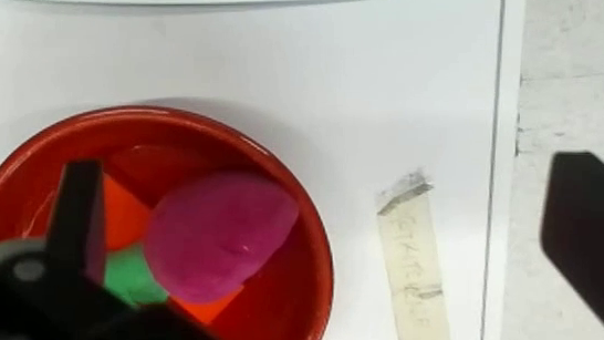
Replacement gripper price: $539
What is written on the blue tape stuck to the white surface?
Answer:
The tape is cream or beige, not blue, and its writing is hard to read.
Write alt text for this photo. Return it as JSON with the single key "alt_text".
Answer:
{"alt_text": "A red bowl holding pink, green and orange objects on a white surface, with dark gripper fingers at the edges and a strip of tape nearby."}
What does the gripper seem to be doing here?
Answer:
Reaching for items in a bowl
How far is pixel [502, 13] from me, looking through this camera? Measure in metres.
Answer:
0.363m.
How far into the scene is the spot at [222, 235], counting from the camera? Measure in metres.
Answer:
0.330m.
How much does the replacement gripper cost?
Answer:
$539
